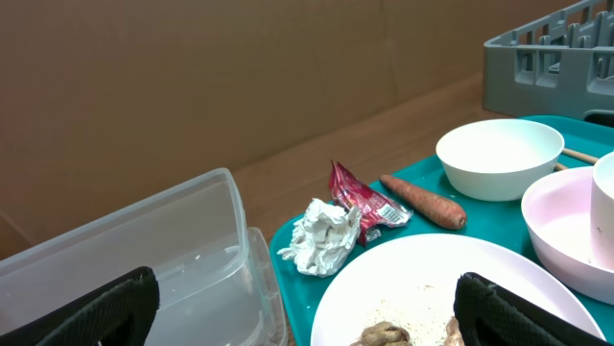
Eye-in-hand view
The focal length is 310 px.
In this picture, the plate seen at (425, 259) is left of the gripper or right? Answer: Right!
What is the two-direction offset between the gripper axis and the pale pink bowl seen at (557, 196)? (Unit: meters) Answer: Go 0.220 meters to the right and 0.065 meters down.
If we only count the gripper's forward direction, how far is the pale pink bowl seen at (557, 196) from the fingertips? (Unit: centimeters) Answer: About 16.5 centimeters, forward only.
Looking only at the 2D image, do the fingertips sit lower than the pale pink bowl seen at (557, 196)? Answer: Yes.
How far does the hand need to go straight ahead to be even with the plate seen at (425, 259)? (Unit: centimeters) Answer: 14.9 centimeters or so.
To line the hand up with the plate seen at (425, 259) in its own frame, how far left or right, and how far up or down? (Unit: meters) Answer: The in-plane displacement from the gripper axis to the plate seen at (425, 259) amounts to 0.107 meters to the right and 0.122 meters down.
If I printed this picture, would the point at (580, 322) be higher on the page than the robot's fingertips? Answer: No.
